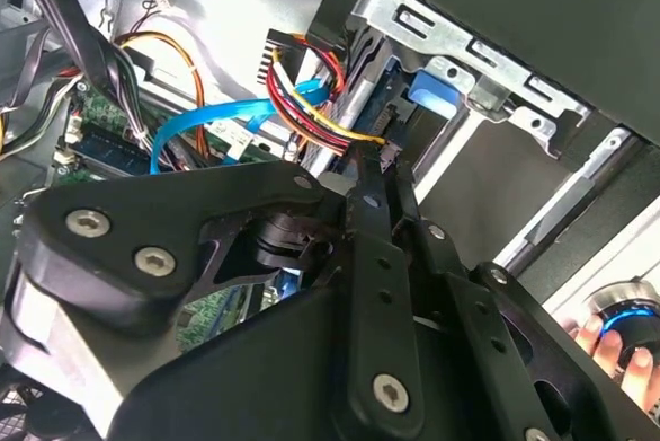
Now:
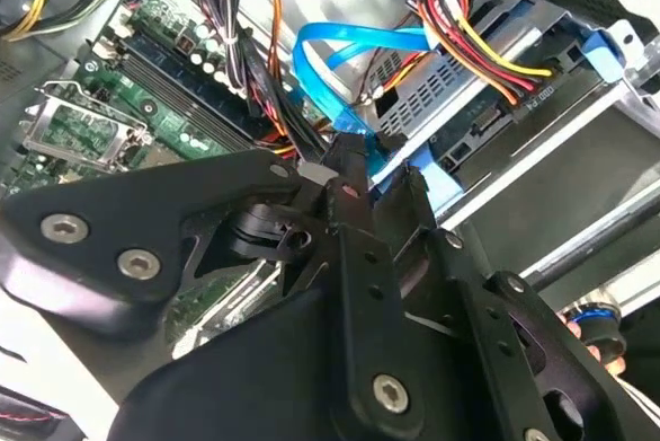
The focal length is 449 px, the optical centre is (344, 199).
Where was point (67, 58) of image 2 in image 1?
[45, 166]
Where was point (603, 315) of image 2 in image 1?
[642, 313]
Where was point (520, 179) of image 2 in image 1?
[468, 201]
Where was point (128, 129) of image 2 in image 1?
hidden
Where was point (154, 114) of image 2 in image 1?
hidden
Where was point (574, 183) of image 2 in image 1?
[505, 203]
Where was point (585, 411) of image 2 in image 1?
on the gripper
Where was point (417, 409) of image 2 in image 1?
on the gripper
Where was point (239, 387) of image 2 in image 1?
on the gripper
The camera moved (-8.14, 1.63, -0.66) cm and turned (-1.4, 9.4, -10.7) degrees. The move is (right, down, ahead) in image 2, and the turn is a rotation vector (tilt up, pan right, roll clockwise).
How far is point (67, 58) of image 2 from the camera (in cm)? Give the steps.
Match in image 1: (45, 166)
Lens distortion: small
Corrected for the turn = (45, 166) rotated by (1.4, -9.4, 10.7) degrees = (-62, 79)
Disparity in x = -62 - 67 = -129 px
Pixels from centre = -62 - 344 = -406 px
Depth = (focal length * move right - pixels from centre * move ahead) / disparity = (449 * (-8.14) - (-406) * (-0.66)) / (-129) = (-3654.86 - 267.96) / (-129) = -3922.82 / (-129) = 30.4 cm
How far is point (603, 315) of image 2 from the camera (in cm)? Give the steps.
Match in image 1: (642, 313)
Lens distortion: small
Corrected for the turn = (642, 313) rotated by (1.4, -9.4, 10.7) degrees = (522, 335)
Disparity in x = 522 - 603 = -81 px
Pixels from centre = 522 - 344 = 178 px
Depth = (focal length * move right - pixels from centre * move ahead) / disparity = (449 * (-8.14) - 178 * (-0.66)) / (-81) = (-3654.86 - (-117.48)) / (-81) = -3537.38 / (-81) = 43.7 cm
